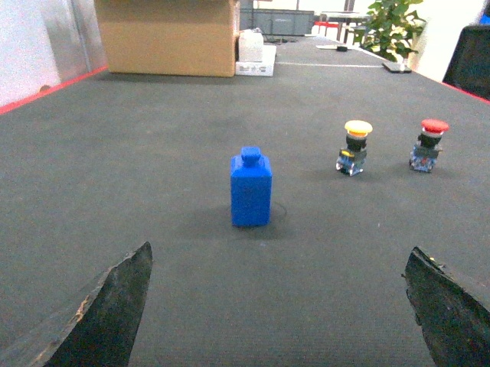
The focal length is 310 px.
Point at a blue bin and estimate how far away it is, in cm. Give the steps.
Pixel: (250, 172)
Edges: (251, 147), (251, 225)
Size in the image = 225 - 147 = 78 px
Physical size ≈ 9.6 cm
Distance from the camera = focal length · physical size / size in the image = 310 · 9.6 / 78 = 38.2 cm
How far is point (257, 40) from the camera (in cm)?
111.5
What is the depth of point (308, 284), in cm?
31.2
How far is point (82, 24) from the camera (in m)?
1.124
